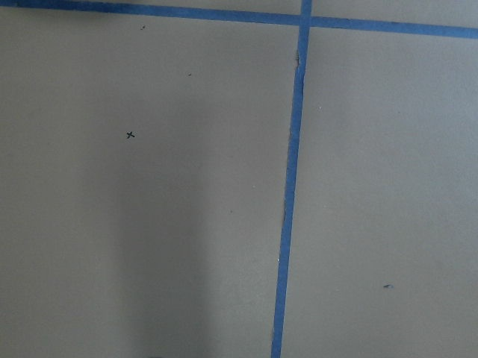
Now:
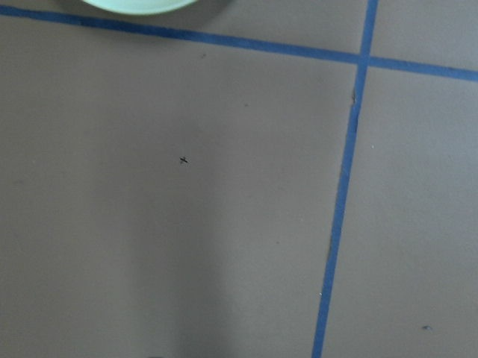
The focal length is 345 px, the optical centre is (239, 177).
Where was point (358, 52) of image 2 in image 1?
[299, 13]
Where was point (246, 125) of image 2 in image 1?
[192, 95]
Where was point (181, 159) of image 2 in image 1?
[128, 134]
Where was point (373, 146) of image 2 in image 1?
[320, 107]
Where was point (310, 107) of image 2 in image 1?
[254, 72]
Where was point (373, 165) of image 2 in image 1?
[321, 126]
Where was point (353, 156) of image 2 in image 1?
[301, 119]
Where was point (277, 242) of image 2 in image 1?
[232, 211]
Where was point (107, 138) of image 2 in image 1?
[54, 118]
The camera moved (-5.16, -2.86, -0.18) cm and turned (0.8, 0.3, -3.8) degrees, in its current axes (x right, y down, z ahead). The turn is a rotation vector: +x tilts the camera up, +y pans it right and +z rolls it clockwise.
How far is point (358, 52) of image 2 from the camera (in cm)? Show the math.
Same point in image 1: (299, 13)
Lens distortion: small
With the camera's turn undone = (299, 13) rotated by (-0.8, -0.3, 3.8) degrees = (307, 23)
Disparity in x = 307 - 358 = -51 px
Pixels from centre = 307 - 239 = 68 px
Depth = (focal length * move right - pixels from centre * move ahead) / disparity = (345 * (-5.16) - 68 * (-0.18)) / (-51) = (-1780.2 - (-12.24)) / (-51) = -1767.96 / (-51) = 34.7 cm
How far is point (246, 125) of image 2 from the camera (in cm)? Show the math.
Same point in image 1: (192, 95)
Lens distortion: small
With the camera's turn undone = (192, 95) rotated by (-0.8, -0.3, 3.8) degrees = (196, 97)
Disparity in x = 196 - 246 = -50 px
Pixels from centre = 196 - 239 = -43 px
Depth = (focal length * move right - pixels from centre * move ahead) / disparity = (345 * (-5.16) - (-43) * (-0.18)) / (-50) = (-1780.2 - 7.74) / (-50) = -1787.94 / (-50) = 35.8 cm
